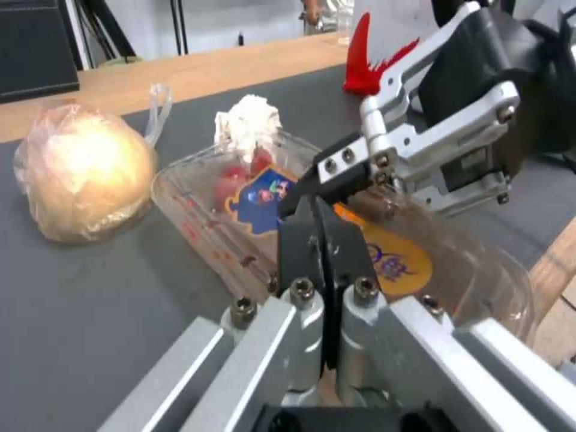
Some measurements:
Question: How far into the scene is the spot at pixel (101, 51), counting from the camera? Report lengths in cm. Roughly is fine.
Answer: 220 cm, roughly.

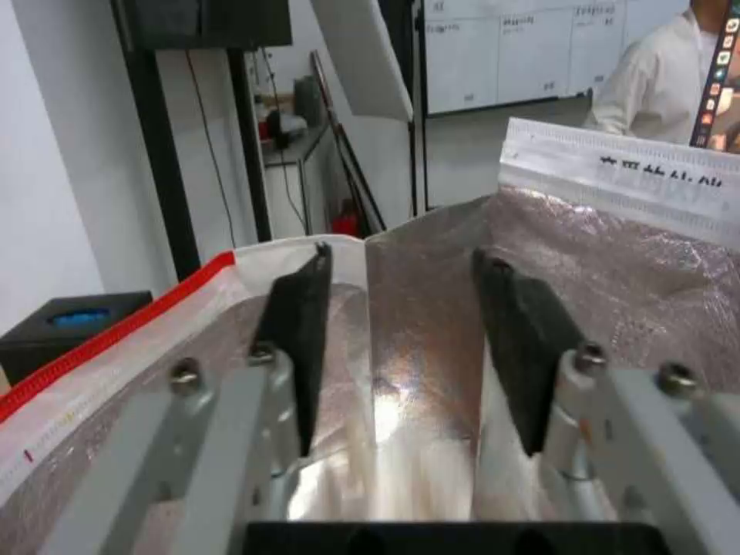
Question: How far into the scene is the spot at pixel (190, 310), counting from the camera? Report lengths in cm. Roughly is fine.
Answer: 22 cm, roughly.

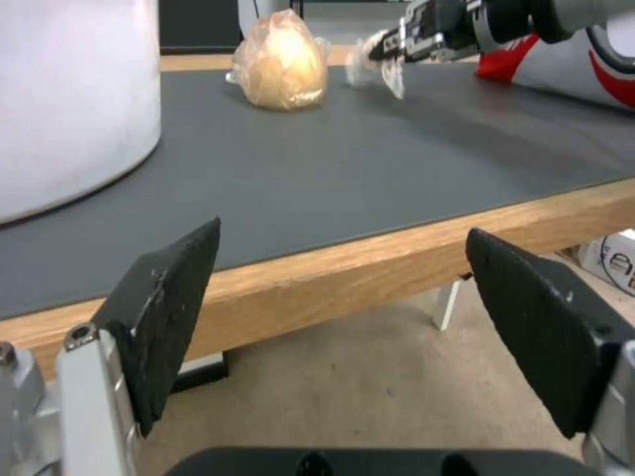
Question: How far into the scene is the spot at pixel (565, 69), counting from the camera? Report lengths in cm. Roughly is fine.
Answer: 39 cm, roughly.

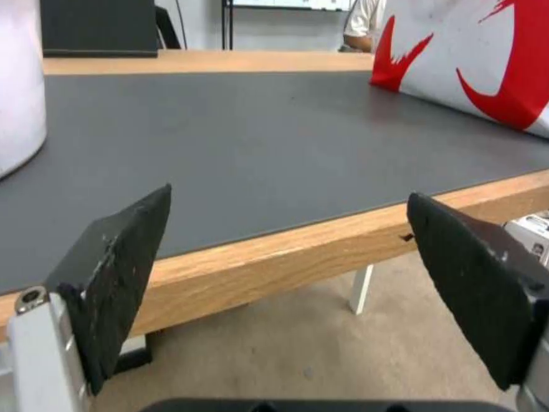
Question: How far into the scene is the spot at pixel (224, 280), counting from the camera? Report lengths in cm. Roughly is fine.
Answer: 16 cm, roughly.

